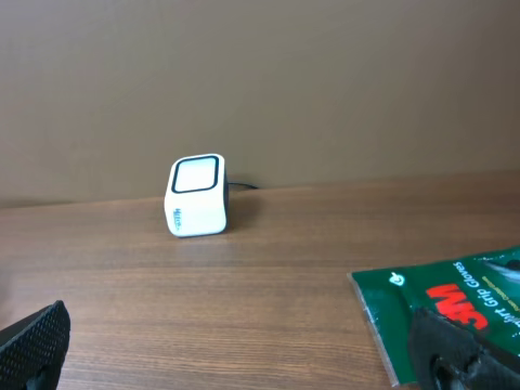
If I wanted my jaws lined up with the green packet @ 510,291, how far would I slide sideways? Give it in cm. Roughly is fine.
Best guess: 24 cm to the right.
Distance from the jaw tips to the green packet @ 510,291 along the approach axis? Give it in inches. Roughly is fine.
Still 7 in.
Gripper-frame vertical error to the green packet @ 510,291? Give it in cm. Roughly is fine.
Go 14 cm down.
